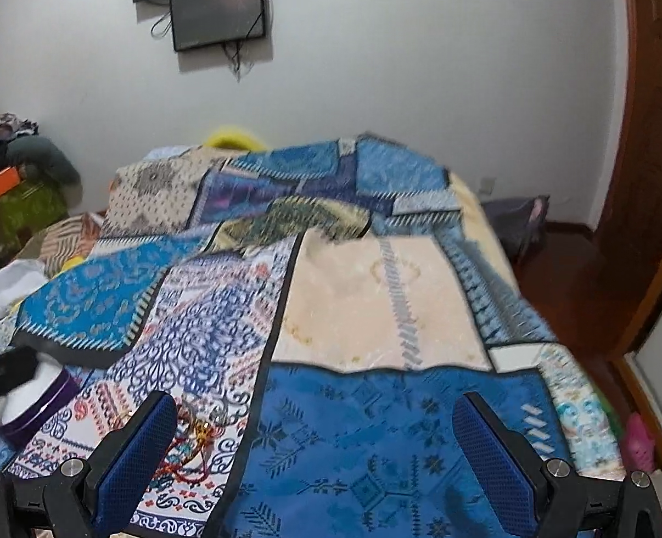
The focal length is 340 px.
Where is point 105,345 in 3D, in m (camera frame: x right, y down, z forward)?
(-0.236, 0.075, 0.291)

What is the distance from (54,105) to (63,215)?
0.640m

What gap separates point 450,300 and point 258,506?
0.240 m

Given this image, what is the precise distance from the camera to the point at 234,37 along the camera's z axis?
3.636 ft

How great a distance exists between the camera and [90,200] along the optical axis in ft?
4.930

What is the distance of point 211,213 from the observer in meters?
0.663

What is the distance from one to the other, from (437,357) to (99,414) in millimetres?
250

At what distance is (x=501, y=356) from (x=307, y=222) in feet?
1.167

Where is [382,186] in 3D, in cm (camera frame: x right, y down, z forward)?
(10.7, -17.2, 69.1)

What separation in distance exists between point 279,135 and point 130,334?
52.19 inches

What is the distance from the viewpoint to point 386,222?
1.819 feet

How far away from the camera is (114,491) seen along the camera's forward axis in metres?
0.057

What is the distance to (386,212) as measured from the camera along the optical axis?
604mm

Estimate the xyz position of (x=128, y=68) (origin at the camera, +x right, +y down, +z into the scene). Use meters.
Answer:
(-0.906, -0.963, 1.167)

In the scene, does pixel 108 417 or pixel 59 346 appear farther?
pixel 59 346

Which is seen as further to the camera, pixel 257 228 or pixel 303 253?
pixel 257 228

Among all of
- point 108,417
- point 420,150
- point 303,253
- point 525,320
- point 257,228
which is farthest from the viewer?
point 420,150

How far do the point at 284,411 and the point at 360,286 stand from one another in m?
0.167

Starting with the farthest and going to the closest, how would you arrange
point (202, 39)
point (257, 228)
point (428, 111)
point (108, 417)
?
point (428, 111) > point (202, 39) > point (257, 228) > point (108, 417)

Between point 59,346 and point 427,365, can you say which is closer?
point 427,365

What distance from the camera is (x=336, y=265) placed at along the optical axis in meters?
0.356

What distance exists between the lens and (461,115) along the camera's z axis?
1.404 m

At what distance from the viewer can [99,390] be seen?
0.635 feet
